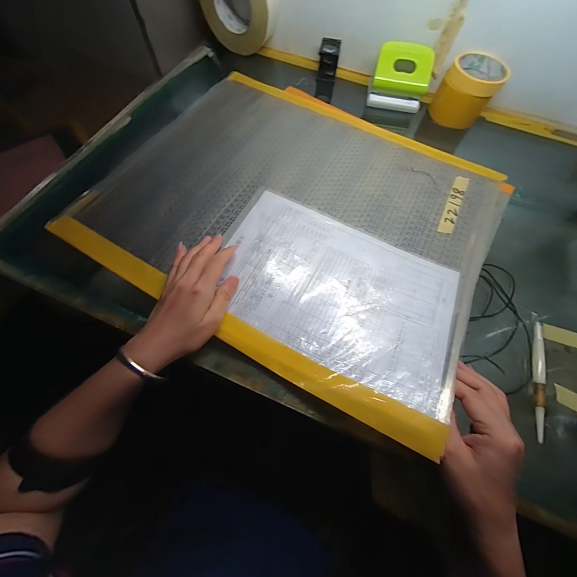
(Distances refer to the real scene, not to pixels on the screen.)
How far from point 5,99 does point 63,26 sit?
34.3 centimetres

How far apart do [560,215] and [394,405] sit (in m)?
0.740

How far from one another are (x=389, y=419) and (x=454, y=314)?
151 mm

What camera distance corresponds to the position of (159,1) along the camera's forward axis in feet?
2.014

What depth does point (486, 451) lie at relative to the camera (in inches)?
8.30

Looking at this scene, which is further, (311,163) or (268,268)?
(311,163)

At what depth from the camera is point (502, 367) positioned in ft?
1.574

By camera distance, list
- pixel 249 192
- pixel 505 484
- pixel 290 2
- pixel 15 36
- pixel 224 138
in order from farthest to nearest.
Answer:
pixel 15 36
pixel 290 2
pixel 224 138
pixel 249 192
pixel 505 484

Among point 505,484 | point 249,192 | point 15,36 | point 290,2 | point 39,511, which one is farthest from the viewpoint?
point 15,36

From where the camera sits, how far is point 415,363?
26.8 centimetres

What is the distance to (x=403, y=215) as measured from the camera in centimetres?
37.7

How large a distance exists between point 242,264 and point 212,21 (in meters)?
0.548

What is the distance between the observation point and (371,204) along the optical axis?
38.2 centimetres

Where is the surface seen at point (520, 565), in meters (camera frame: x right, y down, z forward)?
(0.191, 0.227, 0.206)

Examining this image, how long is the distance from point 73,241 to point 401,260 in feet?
1.469

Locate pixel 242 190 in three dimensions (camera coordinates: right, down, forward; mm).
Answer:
(-70, -148, 381)

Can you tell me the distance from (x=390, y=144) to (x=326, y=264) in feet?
0.905

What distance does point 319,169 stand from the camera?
16.00 inches

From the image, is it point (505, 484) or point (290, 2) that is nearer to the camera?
point (505, 484)

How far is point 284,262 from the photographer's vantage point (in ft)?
1.090

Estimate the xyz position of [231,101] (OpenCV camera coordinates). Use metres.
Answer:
(-0.108, -0.353, 0.474)

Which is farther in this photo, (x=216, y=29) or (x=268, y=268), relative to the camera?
(x=216, y=29)

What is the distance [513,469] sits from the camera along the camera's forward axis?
0.208 m
